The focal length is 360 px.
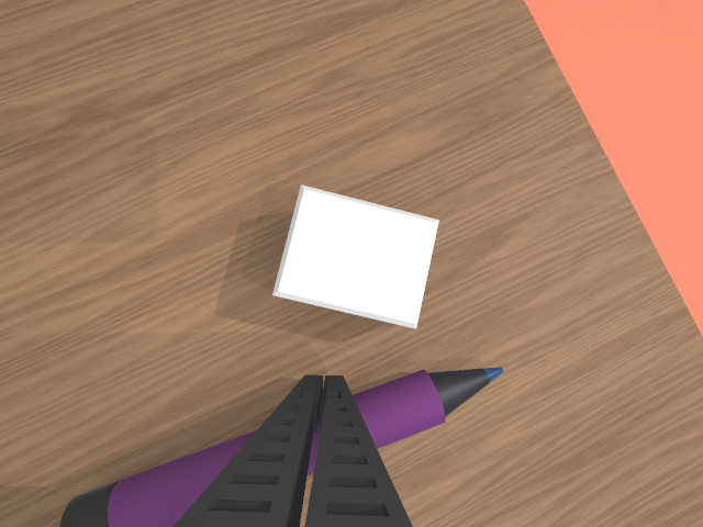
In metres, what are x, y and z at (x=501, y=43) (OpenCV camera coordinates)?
(0.060, -0.088, 0.145)

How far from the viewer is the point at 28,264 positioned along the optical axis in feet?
0.398

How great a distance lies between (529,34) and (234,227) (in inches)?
5.54

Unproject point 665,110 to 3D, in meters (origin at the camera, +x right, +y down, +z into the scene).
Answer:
(0.130, -0.064, 0.150)

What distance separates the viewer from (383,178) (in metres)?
0.135

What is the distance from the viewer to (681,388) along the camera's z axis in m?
0.137

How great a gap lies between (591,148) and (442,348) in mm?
100

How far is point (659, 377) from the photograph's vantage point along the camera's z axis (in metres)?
0.137

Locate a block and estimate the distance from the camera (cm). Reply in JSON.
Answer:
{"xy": [356, 257], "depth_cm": 10.3}

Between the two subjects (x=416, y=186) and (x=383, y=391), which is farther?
(x=416, y=186)

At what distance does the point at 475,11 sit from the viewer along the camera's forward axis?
145 mm

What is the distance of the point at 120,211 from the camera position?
4.94 inches

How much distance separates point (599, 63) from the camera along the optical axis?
0.490 ft

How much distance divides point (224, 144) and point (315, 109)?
1.42 inches

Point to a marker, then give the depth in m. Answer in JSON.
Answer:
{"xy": [196, 471], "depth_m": 0.105}

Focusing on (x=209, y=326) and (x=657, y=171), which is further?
(x=657, y=171)

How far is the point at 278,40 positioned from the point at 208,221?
74 mm

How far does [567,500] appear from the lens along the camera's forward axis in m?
0.129
